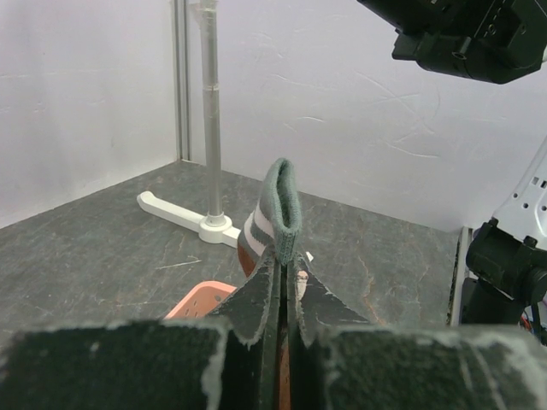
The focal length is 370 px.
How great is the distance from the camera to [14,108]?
0.641m

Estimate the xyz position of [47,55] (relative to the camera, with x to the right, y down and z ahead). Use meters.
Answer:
(-0.400, -0.264, 0.668)

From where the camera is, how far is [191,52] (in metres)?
0.918

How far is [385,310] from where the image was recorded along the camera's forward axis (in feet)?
1.685

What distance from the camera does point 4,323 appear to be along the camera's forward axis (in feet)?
1.492

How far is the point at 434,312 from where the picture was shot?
51.9 centimetres

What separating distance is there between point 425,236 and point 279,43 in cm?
51.3

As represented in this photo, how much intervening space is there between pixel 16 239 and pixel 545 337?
2.626 feet

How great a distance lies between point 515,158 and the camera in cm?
67.0

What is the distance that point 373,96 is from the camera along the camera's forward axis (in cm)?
75.1

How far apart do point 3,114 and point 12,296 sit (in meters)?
0.322

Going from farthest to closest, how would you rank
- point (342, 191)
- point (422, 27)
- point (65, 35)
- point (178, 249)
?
point (342, 191), point (65, 35), point (178, 249), point (422, 27)

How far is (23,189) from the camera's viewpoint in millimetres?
687

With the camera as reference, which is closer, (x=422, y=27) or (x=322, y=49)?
(x=422, y=27)

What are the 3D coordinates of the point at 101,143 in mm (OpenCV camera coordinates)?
(-369, -131, 808)

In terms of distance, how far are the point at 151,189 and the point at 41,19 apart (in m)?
0.358

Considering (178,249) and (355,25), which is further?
(355,25)
